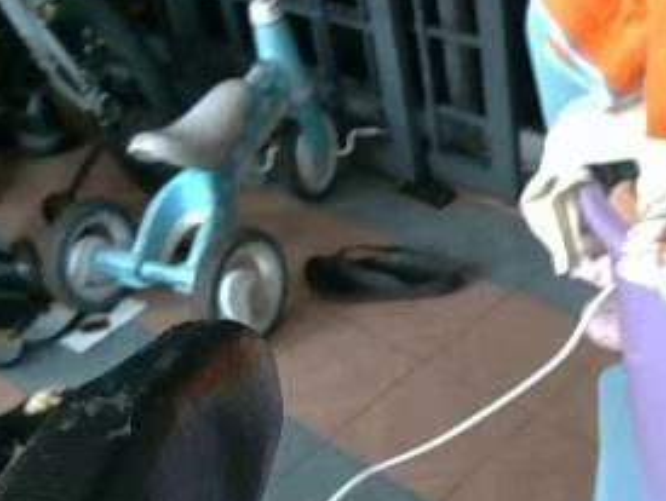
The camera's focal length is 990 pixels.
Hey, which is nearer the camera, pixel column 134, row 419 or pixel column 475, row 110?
Pixel column 134, row 419
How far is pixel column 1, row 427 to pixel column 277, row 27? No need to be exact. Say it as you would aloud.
Sixty-seven centimetres
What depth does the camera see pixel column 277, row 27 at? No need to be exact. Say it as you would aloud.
One hundred fifty centimetres
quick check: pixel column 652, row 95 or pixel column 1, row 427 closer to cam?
Pixel column 652, row 95
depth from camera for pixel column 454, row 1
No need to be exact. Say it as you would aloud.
One hundred forty-three centimetres
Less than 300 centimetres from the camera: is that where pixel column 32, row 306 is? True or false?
True
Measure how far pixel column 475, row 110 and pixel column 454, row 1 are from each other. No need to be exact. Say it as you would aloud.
Seventeen centimetres
